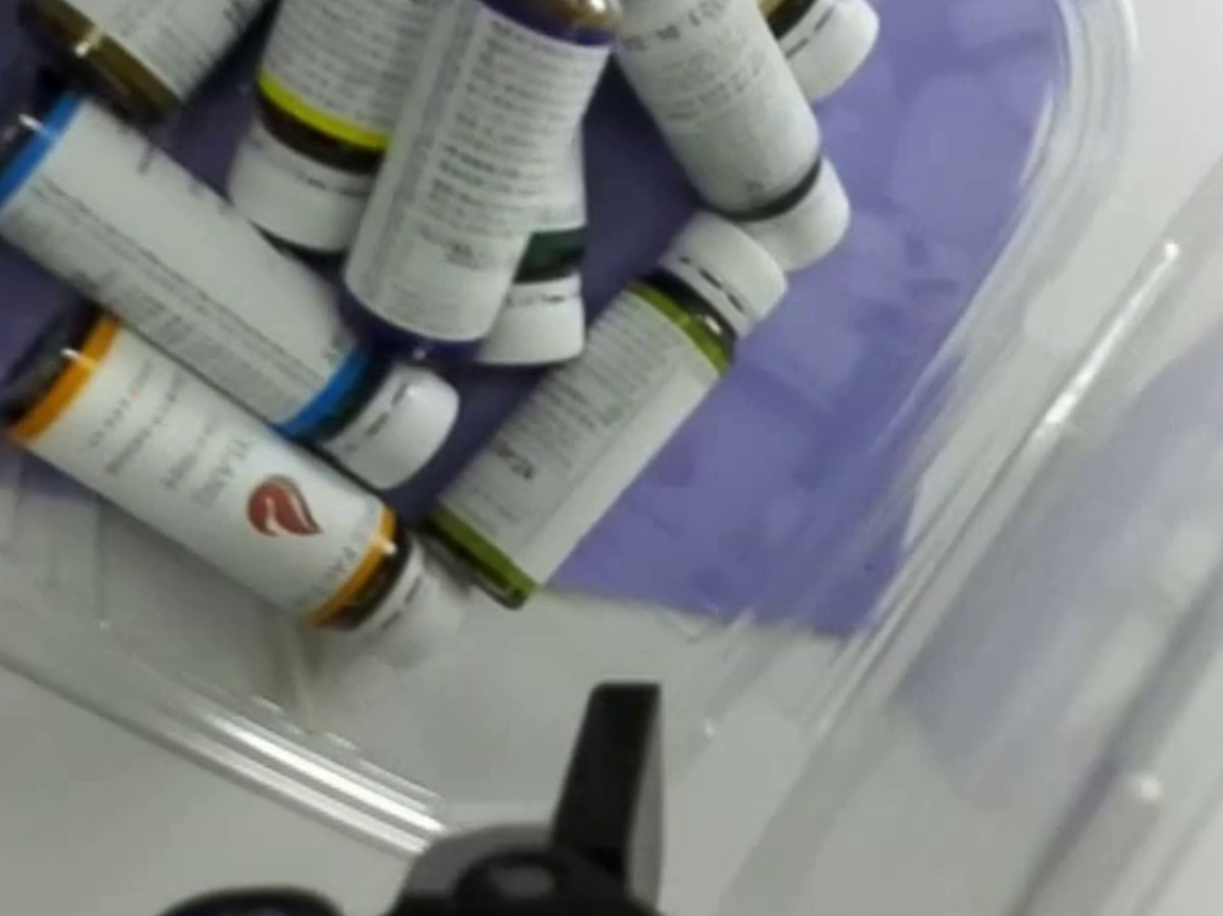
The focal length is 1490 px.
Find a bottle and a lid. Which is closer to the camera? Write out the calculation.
Bottle: at (534, 491), depth ≈ 25.9 cm
Lid: at (300, 196), depth ≈ 22.6 cm
Comparison: 22.6 < 25.9
Answer: lid
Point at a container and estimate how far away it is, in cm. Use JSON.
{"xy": [969, 695], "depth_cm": 35.3}
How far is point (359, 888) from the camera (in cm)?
29.2
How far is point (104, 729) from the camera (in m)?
0.260
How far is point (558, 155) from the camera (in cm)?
22.0
